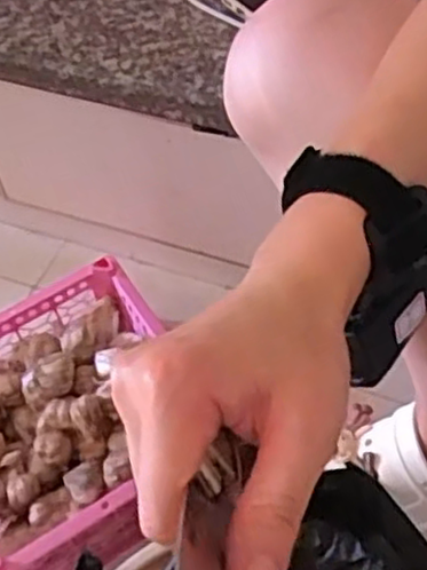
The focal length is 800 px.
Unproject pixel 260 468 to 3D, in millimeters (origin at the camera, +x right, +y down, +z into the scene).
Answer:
(14, 54, 247)

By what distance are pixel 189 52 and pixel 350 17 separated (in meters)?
0.283

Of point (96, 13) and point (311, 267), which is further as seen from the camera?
point (96, 13)

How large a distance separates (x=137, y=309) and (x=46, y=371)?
0.104 metres

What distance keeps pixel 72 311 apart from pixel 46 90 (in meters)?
0.233

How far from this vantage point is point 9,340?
78.8 centimetres

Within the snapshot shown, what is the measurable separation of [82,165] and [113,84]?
0.133 meters

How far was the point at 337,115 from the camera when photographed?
38.5 centimetres

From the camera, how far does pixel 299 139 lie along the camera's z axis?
40.1 cm

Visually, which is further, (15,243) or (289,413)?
(15,243)

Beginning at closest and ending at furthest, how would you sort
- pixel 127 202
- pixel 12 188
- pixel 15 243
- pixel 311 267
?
pixel 311 267 < pixel 127 202 < pixel 12 188 < pixel 15 243

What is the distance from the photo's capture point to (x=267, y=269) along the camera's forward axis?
29.7 cm

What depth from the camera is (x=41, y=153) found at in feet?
2.539

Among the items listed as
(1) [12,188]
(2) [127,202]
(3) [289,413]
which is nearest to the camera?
(3) [289,413]

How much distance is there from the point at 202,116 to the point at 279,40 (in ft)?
0.736

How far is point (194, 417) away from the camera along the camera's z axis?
0.249 m

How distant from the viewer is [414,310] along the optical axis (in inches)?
13.86

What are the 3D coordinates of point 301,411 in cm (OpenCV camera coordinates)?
(2.8, 3.9, 25.5)

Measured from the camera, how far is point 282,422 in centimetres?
25.2

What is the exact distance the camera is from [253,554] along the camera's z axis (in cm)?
23.4

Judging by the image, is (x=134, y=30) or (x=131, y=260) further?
(x=131, y=260)

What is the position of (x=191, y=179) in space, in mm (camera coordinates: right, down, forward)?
(-20, -95, 713)

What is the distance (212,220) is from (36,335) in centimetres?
20.5
